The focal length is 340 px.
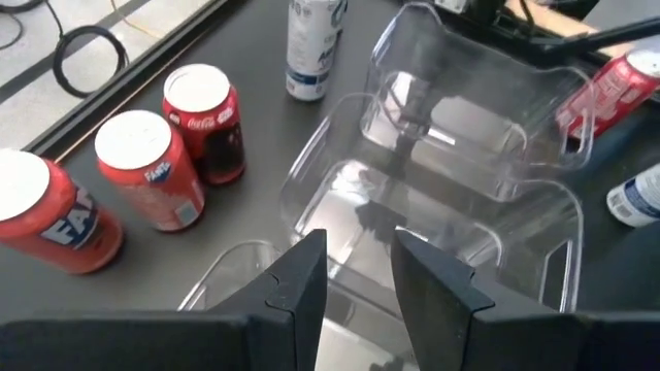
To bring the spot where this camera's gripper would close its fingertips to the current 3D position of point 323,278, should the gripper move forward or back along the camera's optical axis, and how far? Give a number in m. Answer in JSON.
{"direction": "back", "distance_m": 0.021}

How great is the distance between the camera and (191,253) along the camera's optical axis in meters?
0.35

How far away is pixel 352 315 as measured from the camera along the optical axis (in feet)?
1.12

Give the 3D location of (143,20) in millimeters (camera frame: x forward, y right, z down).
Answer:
(1660, -949, -849)

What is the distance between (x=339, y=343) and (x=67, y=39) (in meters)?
1.45

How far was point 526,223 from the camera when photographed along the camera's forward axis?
373 mm

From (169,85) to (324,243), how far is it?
0.26 metres

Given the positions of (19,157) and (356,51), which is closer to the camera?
(19,157)

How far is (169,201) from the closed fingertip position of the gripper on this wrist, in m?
0.24

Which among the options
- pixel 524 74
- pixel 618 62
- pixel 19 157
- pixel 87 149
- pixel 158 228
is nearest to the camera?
pixel 19 157

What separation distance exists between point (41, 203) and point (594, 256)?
22.36 inches

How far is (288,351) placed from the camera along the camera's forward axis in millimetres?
48

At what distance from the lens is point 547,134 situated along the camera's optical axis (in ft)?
1.65

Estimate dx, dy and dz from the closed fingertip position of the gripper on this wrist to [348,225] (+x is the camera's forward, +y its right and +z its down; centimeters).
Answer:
(27.7, 0.7, 2.3)

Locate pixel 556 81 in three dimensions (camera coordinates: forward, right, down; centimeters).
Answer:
(51.8, 35.0, -16.8)

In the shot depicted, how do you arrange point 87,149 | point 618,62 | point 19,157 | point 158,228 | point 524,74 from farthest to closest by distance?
point 524,74
point 618,62
point 87,149
point 158,228
point 19,157

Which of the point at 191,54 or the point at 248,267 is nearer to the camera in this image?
the point at 248,267

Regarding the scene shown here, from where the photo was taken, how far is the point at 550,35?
61.4 centimetres

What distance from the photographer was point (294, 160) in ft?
1.38

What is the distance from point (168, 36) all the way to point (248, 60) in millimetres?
111

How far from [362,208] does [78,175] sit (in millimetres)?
321

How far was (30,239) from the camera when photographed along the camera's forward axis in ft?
0.78

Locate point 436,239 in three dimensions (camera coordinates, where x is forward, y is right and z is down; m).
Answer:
(0.394, 0.123, 0.060)

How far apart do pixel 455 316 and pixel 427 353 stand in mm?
19

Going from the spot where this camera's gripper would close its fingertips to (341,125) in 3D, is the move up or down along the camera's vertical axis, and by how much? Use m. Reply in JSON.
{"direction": "up", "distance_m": 0.088}

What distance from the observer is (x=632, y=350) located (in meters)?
0.04

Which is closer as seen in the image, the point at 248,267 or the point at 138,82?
the point at 248,267
